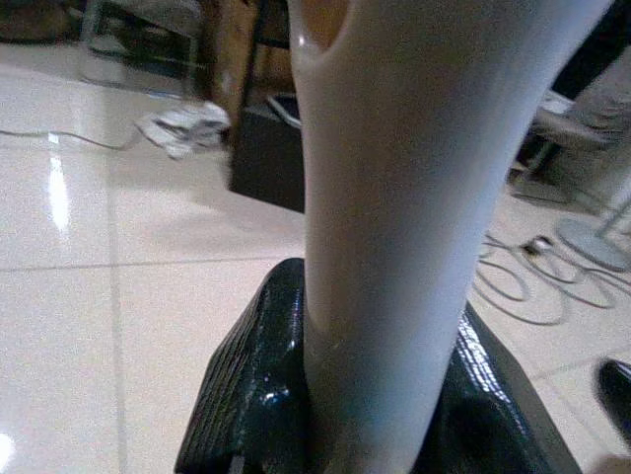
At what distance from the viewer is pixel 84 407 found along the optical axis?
0.71 meters

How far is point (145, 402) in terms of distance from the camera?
743 mm

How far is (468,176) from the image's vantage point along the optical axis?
0.06 meters

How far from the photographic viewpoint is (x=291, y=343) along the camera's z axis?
0.06 metres

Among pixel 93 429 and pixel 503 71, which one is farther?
pixel 93 429

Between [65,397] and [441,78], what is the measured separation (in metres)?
0.86

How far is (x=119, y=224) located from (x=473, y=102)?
3.675ft

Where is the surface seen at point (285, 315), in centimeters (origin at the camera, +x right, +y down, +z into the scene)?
(-0.5, 1.2, 6.4)

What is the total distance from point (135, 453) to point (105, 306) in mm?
316

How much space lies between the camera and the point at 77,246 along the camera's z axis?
949 mm

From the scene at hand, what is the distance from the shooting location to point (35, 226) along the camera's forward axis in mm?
957

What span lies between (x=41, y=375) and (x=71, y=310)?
14.4cm

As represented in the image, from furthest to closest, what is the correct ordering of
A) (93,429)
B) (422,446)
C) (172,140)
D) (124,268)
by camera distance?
(172,140) → (124,268) → (93,429) → (422,446)

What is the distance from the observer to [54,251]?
920mm

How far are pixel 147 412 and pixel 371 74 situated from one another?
2.699 feet

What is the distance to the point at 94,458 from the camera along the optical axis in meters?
0.66

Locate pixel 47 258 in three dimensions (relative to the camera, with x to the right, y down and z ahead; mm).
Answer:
(-610, 45, 902)

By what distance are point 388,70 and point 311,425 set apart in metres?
0.05

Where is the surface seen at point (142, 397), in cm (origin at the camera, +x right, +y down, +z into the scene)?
(-32.8, 29.7, 74.8)

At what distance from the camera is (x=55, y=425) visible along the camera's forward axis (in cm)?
67.5

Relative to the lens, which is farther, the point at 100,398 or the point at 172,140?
the point at 172,140

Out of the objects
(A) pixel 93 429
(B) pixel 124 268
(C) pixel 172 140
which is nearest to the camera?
(A) pixel 93 429
